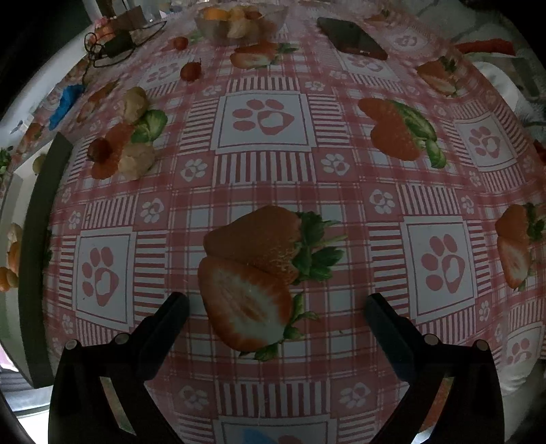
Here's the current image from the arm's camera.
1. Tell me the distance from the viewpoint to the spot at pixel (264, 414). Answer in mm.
around 89 millimeters
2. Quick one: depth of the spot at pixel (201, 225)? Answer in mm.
around 121 millimeters
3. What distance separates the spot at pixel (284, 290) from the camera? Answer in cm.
around 11.1 centimeters
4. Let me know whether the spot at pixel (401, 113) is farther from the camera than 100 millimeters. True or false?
true
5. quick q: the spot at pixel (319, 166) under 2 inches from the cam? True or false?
false
